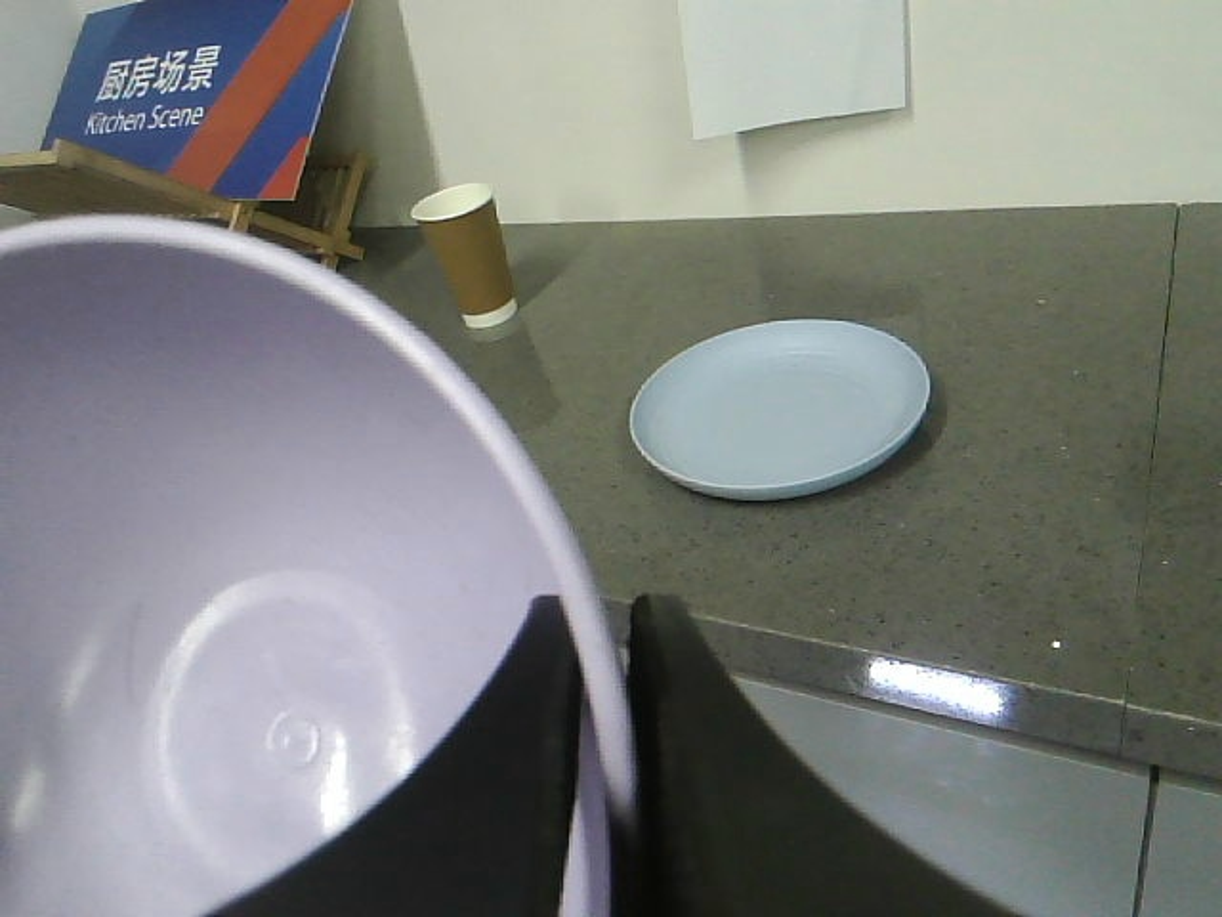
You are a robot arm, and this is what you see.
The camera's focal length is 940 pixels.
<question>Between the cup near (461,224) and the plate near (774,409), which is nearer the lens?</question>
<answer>the plate</answer>
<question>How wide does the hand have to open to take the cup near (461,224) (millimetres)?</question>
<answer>67 millimetres</answer>
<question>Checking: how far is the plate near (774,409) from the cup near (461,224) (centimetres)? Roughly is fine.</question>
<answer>39 centimetres</answer>
